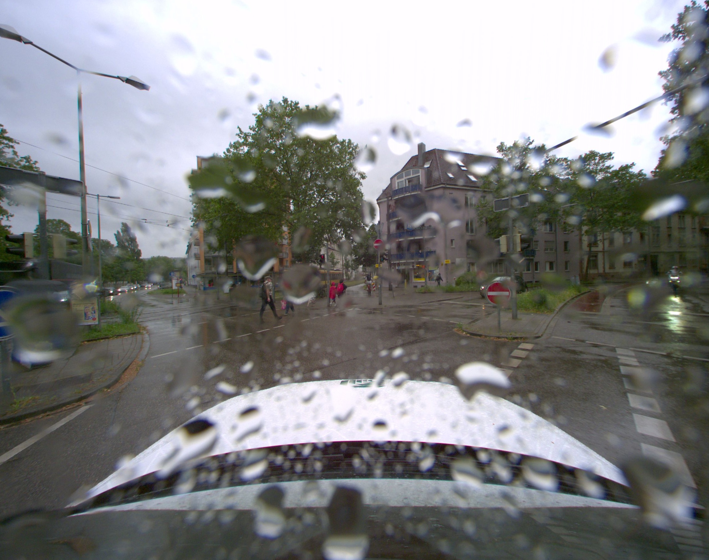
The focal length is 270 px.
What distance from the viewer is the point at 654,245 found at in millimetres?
43757

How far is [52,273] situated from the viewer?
3784 millimetres

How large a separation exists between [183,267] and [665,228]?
2959 inches

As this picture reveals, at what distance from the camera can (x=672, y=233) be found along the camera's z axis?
45.3 m

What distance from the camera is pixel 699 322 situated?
24.9ft

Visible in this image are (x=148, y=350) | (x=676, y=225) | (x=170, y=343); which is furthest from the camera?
(x=676, y=225)

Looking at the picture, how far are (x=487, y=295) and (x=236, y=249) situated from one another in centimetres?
3934

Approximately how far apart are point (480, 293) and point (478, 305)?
328 mm

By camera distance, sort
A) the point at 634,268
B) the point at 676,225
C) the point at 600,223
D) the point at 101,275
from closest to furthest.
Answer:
the point at 101,275
the point at 600,223
the point at 634,268
the point at 676,225

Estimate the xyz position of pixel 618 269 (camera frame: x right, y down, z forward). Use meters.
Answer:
(41.03, -1.69, 40.96)

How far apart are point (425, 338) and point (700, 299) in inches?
638

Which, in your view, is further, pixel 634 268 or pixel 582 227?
pixel 634 268

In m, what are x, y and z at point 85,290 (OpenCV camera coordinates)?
(-3.90, 0.15, 3.98)

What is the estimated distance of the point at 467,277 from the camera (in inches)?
290

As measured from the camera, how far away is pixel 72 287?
3927 mm

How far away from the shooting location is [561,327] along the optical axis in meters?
6.47

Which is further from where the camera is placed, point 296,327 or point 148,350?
point 296,327

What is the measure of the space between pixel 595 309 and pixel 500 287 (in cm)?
688

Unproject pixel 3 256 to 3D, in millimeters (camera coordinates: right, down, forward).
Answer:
(-26981, -1776, 21103)

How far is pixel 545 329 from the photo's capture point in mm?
6591

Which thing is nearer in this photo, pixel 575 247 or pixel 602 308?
pixel 602 308

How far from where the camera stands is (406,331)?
24.3ft

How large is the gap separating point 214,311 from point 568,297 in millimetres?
27115
